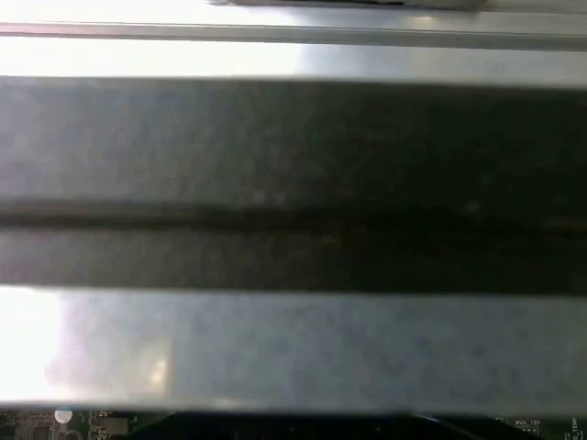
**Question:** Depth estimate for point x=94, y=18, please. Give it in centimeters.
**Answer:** Approx. 20.2 cm.

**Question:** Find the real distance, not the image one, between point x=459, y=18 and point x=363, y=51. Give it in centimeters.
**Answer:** Approx. 5.8 cm.

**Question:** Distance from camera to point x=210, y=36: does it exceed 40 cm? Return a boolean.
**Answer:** False

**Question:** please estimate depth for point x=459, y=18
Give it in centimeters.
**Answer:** Approx. 20.4 cm.

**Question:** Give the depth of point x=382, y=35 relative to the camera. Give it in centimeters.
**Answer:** Approx. 20.4 cm.

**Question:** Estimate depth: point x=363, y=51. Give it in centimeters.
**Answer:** Approx. 20.3 cm.

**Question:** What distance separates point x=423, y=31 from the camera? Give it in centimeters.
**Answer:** Approx. 20.4 cm.

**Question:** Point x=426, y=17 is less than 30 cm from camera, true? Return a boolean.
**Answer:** True

